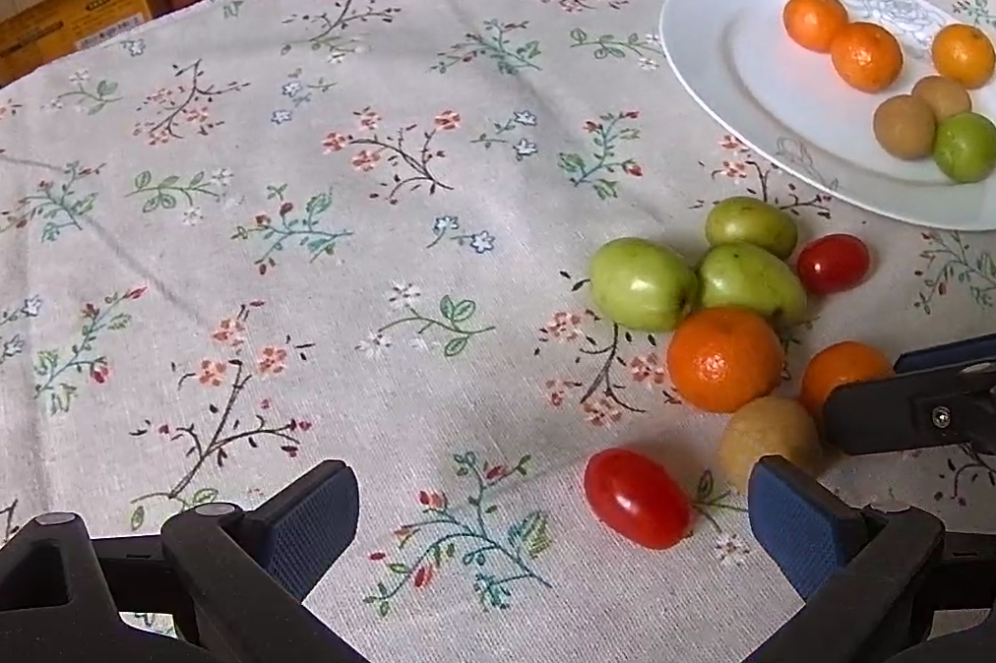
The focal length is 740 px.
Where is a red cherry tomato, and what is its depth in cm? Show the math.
Location: (630, 490)
Edge pixels: (586, 465), (688, 531)
Span in the image = √((688 - 586)² + (531 - 465)²) = 121 px
Actual span ≈ 3.1 cm
Depth = focal length · actual span / span in the image = 740 · 3.1 / 121 = 19.0 cm
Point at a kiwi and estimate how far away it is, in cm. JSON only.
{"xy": [902, 121], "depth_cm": 27.1}
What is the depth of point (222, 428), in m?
0.198
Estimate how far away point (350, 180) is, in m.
0.265
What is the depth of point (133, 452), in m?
0.190
